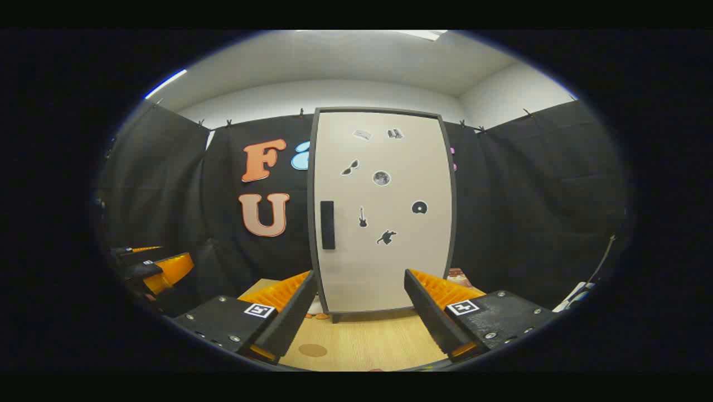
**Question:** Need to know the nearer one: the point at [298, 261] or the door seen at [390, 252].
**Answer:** The door seen at [390, 252].

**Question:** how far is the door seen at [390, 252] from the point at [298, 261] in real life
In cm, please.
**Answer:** 70.4 cm.

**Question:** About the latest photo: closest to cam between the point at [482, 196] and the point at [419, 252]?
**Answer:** The point at [419, 252].

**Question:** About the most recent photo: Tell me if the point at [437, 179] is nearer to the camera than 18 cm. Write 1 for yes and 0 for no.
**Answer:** 0

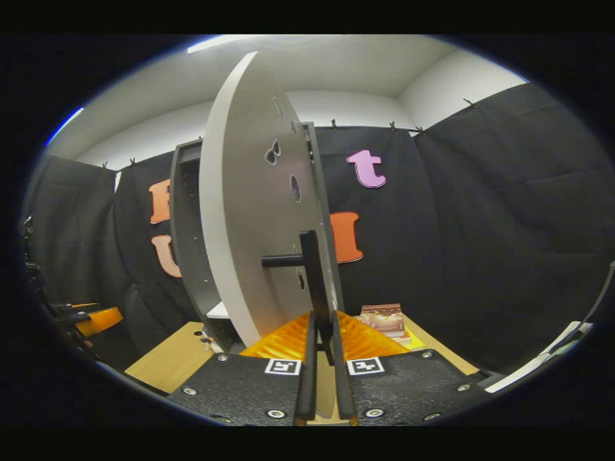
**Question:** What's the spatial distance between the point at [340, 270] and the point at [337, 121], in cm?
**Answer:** 109.2 cm.

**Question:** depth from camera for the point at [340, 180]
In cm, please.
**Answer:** 99.3 cm.

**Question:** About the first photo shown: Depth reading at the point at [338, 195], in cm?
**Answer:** 41.1 cm.

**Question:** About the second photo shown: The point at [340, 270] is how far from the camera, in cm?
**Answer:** 98.2 cm.

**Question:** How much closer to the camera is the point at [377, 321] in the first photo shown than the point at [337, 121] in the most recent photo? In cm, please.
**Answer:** 63.6 cm.

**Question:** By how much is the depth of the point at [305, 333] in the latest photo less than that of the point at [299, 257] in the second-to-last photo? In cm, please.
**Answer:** 79.6 cm.

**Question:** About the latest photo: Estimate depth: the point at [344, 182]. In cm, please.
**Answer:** 99.2 cm.

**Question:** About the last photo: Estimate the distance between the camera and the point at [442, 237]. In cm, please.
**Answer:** 92.9 cm.

